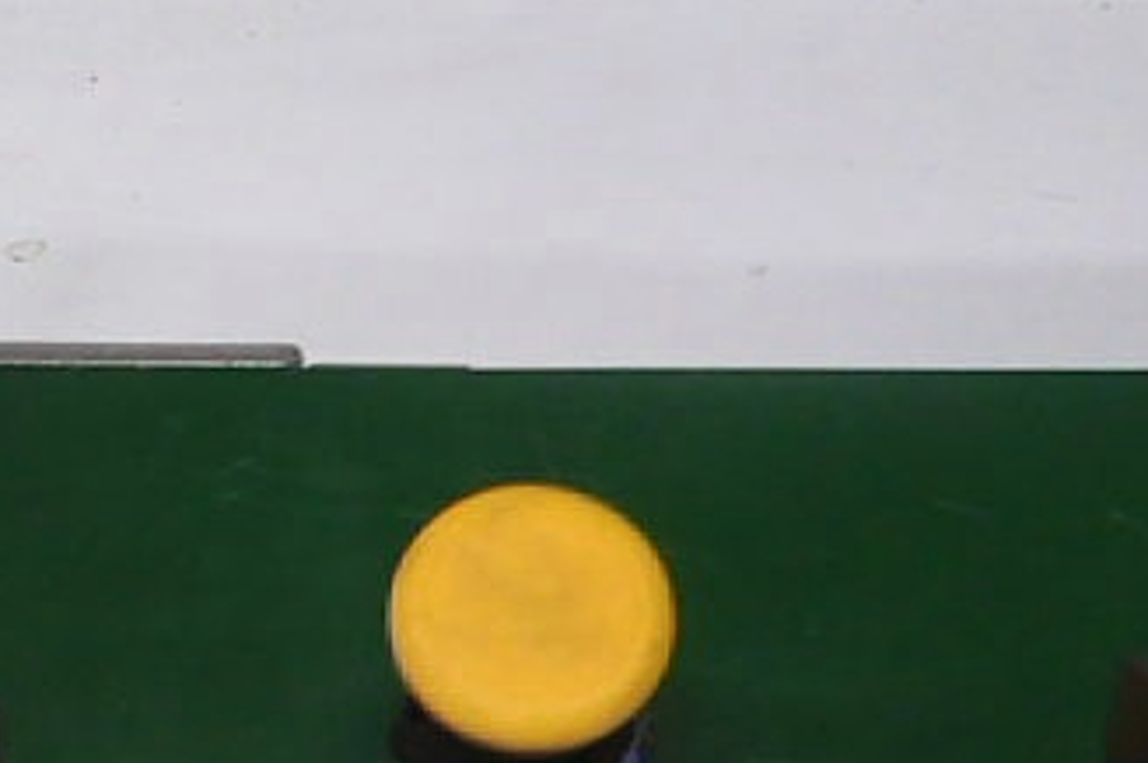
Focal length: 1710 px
quick one: x, y, z of the yellow button from the camera in centimetres? axes x right, y forward, z up.
(-0.2, 23.0, -2.7)
